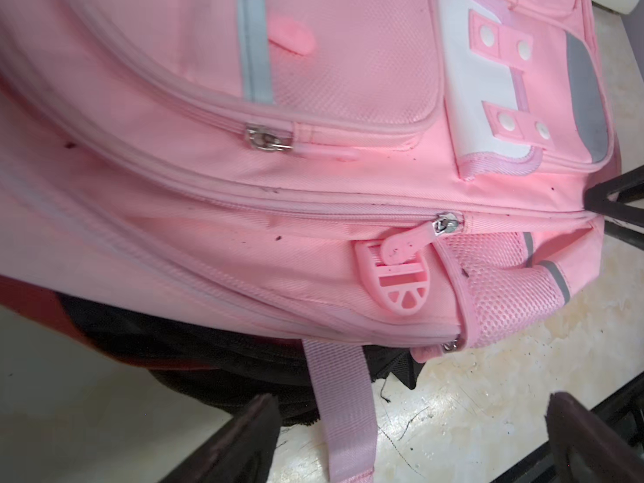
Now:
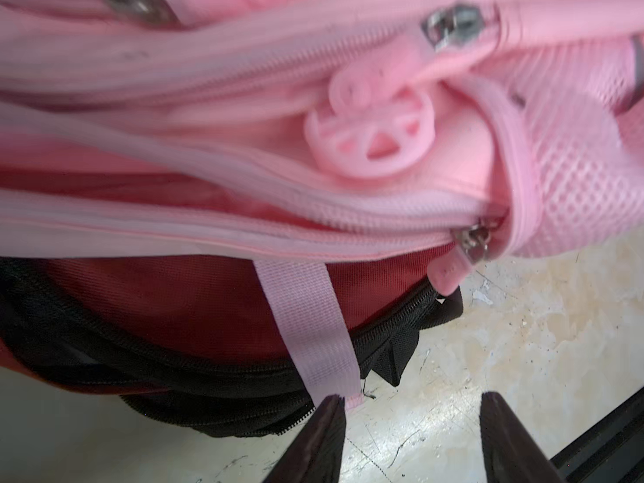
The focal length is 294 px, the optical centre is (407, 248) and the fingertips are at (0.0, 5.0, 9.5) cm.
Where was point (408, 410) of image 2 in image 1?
[419, 386]
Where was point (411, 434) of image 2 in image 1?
[421, 410]
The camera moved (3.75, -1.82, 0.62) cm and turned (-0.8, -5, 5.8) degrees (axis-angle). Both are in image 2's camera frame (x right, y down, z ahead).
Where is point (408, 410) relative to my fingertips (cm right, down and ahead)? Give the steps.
In image 1: (419, 386)
Lens distortion: small
Corrected for the turn = (419, 386) rotated by (0.8, 5, -5.8) degrees = (458, 379)
Parallax in x = 458 − 408 = 50 px
Pixels from centre = 458 − 407 = 51 px
Depth = (focal length × move right − pixels from centre × move ahead) / parallax = (294 × 3.75 − 51 × 0.62) / 50 = (1102.5 − 31.62) / 50 = 1070.88 / 50 = 21.4 cm
Right of the camera ≈ 0.1 cm
Down from the camera ≈ 11.0 cm
Offset = (right, down, depth) − fingertips = (0.1, 11.0, 21.4) − (0.0, 5.0, 9.5) = (0.1, 6.0, 11.9) cm
Between the fingers? no
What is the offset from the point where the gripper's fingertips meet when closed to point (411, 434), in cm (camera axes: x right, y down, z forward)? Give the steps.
In image 1: (421, 410)
Lens distortion: small
Corrected for the turn = (421, 410) rotated by (0.8, 5, -5.8) degrees = (463, 403)
Parallax in x = 463 − 411 = 52 px
Pixels from centre = 463 − 407 = 56 px
Depth = (focal length × move right − pixels from centre × move ahead) / parallax = (294 × 3.75 − 56 × 0.62) / 52 = (1102.5 − 34.72) / 52 = 1067.78 / 52 = 20.5 cm
Right of the camera ≈ 0.3 cm
Down from the camera ≈ 12.1 cm
Offset = (right, down, depth) − fingertips = (0.3, 12.1, 20.5) − (0.0, 5.0, 9.5) = (0.3, 7.1, 11.0) cm
Between the fingers? no
